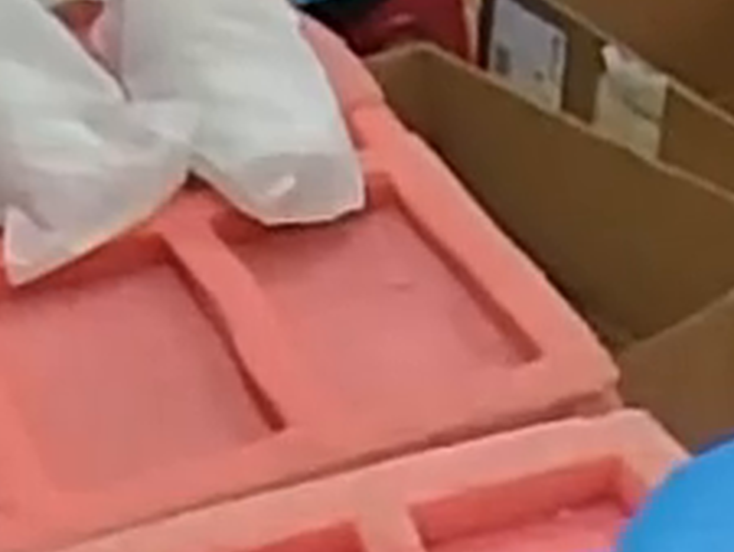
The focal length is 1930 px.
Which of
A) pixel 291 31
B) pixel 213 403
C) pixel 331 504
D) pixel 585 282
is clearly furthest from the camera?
pixel 585 282

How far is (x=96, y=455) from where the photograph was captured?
1.965ft

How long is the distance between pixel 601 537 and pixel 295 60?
0.26 metres

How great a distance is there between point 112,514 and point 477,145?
30.05 inches

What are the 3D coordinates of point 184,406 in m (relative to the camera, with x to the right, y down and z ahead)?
(-0.057, 0.041, 0.621)

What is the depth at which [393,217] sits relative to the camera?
2.371 feet

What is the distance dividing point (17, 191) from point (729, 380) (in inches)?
21.41

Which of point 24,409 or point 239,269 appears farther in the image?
point 239,269

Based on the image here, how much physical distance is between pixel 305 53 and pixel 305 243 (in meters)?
0.09

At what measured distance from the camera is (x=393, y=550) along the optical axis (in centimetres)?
54.3

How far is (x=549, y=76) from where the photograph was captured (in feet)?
4.54

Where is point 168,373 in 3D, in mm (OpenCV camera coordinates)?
(-64, 32, 643)

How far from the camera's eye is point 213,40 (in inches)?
29.14

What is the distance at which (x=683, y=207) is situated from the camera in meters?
1.25

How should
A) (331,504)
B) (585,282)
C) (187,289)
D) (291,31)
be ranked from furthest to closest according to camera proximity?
(585,282) → (291,31) → (187,289) → (331,504)

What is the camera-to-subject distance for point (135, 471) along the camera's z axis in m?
0.59

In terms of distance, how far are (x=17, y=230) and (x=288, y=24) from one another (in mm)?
140

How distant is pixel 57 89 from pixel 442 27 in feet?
3.45

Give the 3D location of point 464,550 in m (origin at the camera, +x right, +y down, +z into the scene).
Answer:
(0.028, 0.079, 0.561)

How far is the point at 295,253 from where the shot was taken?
70.4 cm

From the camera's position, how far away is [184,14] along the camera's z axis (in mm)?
760

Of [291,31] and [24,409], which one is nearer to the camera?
[24,409]

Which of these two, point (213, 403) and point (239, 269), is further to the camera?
point (239, 269)
